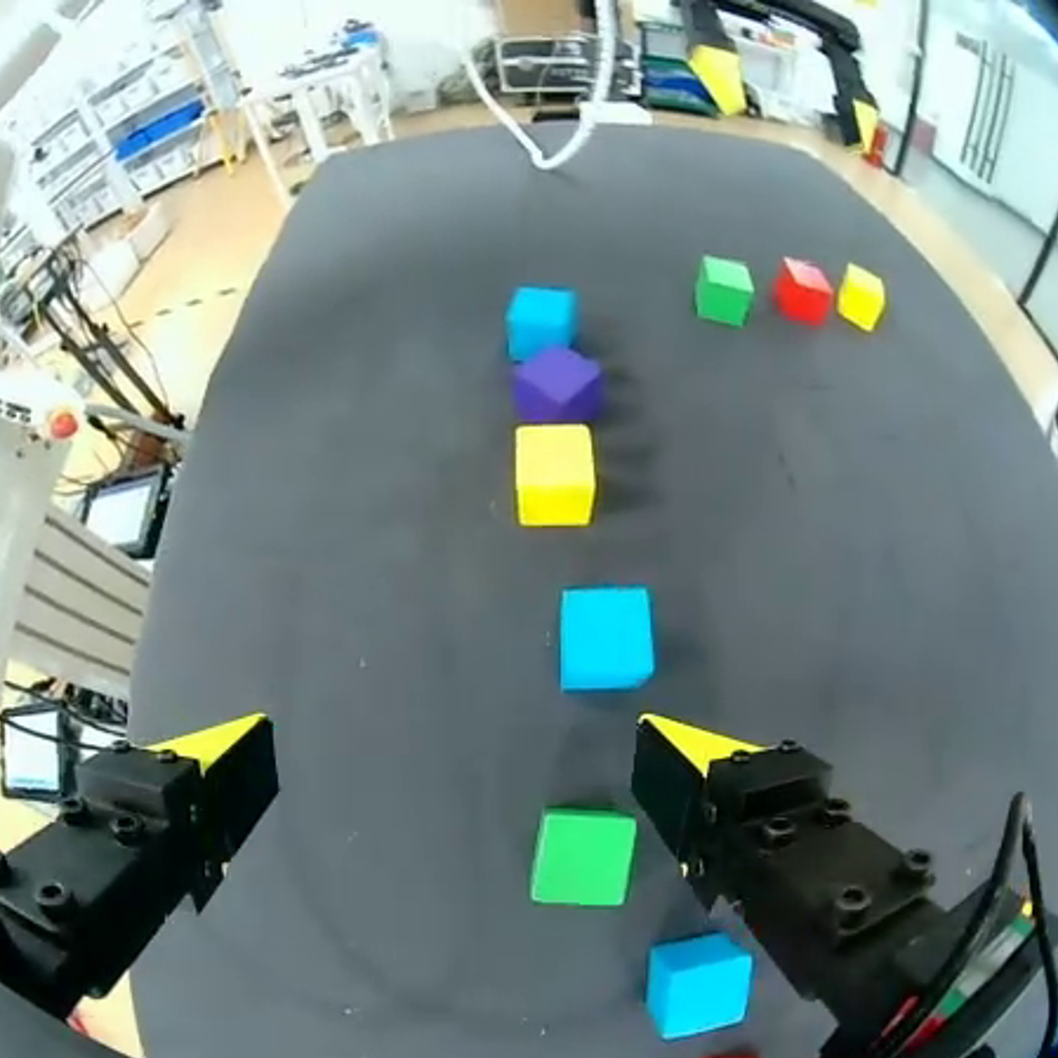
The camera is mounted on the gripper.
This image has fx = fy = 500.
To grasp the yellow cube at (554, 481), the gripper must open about 3.0 centimeters.
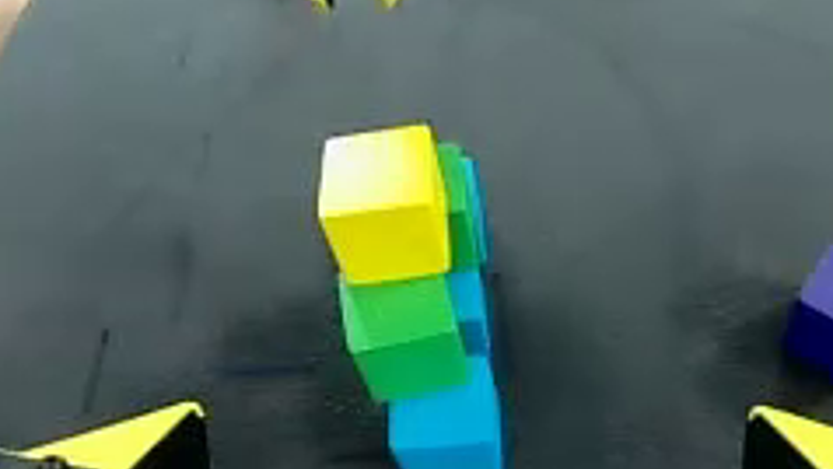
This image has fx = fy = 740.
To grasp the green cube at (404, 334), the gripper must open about 3.1 centimeters.
